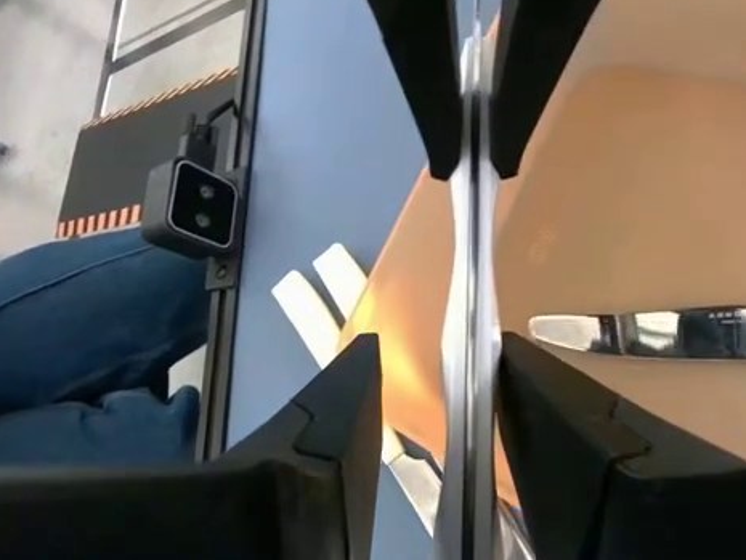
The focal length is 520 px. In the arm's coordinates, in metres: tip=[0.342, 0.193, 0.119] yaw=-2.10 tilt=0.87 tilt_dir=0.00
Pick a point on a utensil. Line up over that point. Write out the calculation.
Utensil: pixel (470, 278)
Going straight down, the gripper lands at: (562, 413)
Error right in the picture ~ 0.016 m (as if seen from straight overhead; perspective puts the point's pixel left of the landing spot)
Error up in the picture ~ 0.012 m
Picture right, in the arm's axes = (cos(yaw), sin(yaw)) = (cos(-2.10), sin(-2.10)) = (-0.505, -0.863)
Picture up, in the arm's axes = (-sin(yaw), cos(yaw)) = (0.863, -0.505)
Move = error right * picture right + error up * picture up = 0.016 * (-0.505, -0.863) + 0.012 * (0.863, -0.505) = (0.002, -0.020) m
Target = tip + move = (0.342, 0.193) + (0.002, -0.020) = (0.344, 0.173) m
Distance to move = sqrt(0.002**2 + (-0.020)**2) = 0.02010 m
Lined up before moving (within 0.02 m)? 0.02010 >= 0.02, so no
